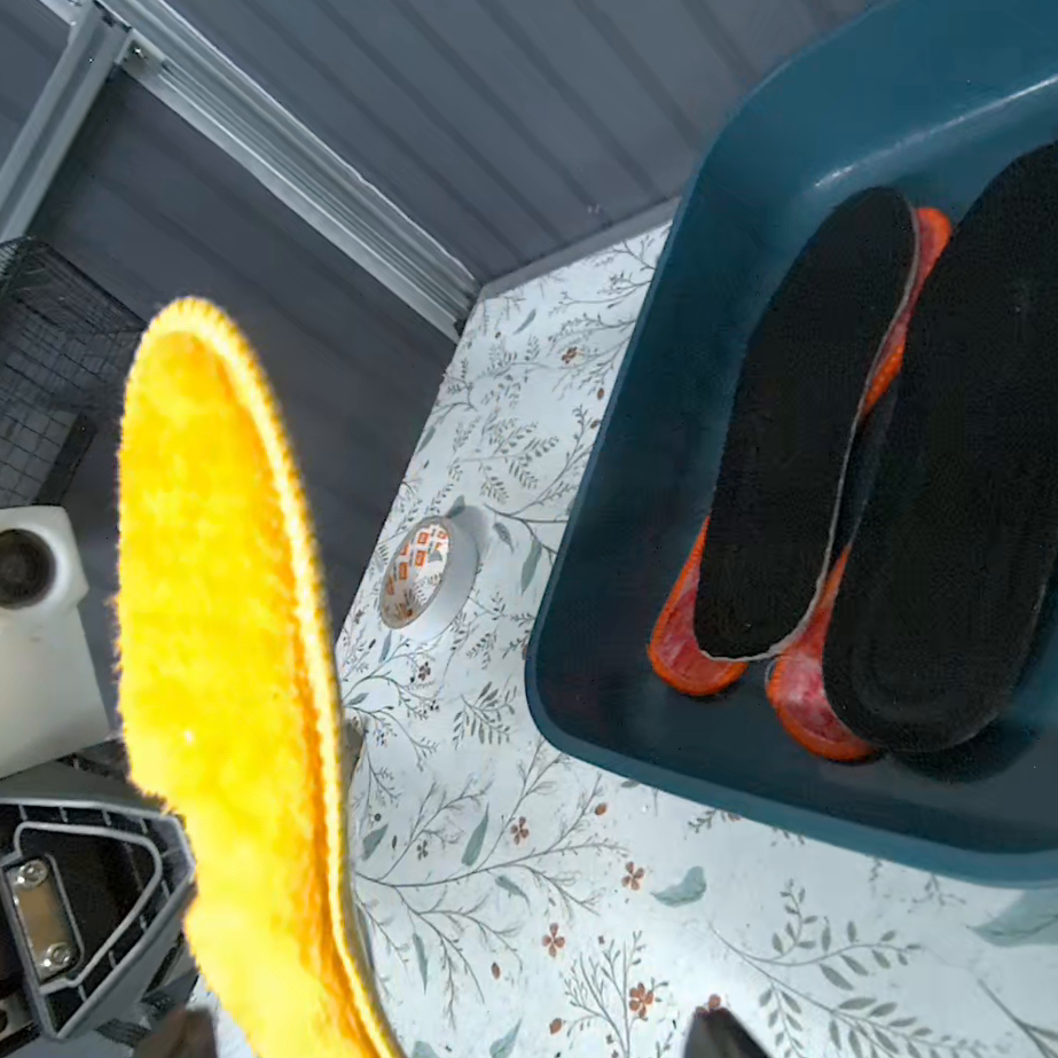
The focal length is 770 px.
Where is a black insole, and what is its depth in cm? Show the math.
Location: (837, 303)
Edges: (728, 658), (864, 191)
Apparent size = √((864 - 728)² + (658 - 191)²) = 486 px
Physical size ≈ 23.0 cm
Depth = focal length × physical size / apparent size = 770 × 23.0 / 486 = 36.4 cm
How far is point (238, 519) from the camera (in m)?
0.132
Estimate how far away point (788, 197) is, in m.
0.427
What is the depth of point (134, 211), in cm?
66.3
